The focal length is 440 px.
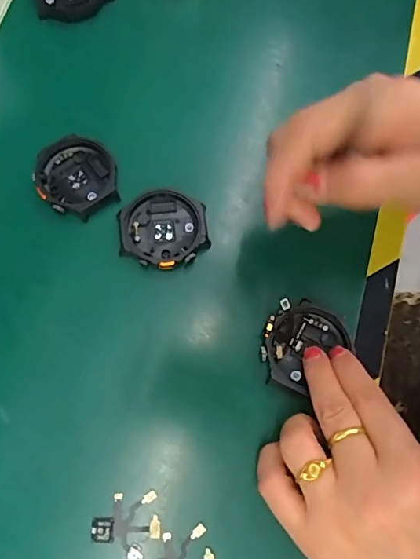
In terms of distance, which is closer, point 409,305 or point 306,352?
point 306,352

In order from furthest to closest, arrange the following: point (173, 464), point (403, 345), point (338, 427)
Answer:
1. point (403, 345)
2. point (173, 464)
3. point (338, 427)

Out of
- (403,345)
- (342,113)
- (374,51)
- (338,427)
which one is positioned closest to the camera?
(342,113)

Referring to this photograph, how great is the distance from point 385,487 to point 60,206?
22.4 centimetres

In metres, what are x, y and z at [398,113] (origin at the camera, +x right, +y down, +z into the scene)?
(0.072, -0.064, 0.175)

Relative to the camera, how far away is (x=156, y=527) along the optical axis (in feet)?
0.726

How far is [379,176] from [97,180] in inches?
6.68

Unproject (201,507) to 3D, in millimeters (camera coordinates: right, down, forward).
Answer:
(-5, 120, 227)

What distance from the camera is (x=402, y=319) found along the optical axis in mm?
454

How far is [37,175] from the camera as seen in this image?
0.884 feet

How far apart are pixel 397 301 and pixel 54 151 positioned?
0.375 m

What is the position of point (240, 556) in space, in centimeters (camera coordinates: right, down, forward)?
(1.6, 14.2, 22.1)

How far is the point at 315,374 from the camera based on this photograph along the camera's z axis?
0.759ft

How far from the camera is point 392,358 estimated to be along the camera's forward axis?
432mm

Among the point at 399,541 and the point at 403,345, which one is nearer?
the point at 399,541

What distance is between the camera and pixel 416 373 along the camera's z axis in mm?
416

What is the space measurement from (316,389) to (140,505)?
0.360 feet

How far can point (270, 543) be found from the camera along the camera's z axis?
224 millimetres

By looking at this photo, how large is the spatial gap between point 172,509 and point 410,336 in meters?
0.307

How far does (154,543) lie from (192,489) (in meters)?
0.032

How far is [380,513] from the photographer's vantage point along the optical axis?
180mm

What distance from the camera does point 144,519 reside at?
22.4 centimetres
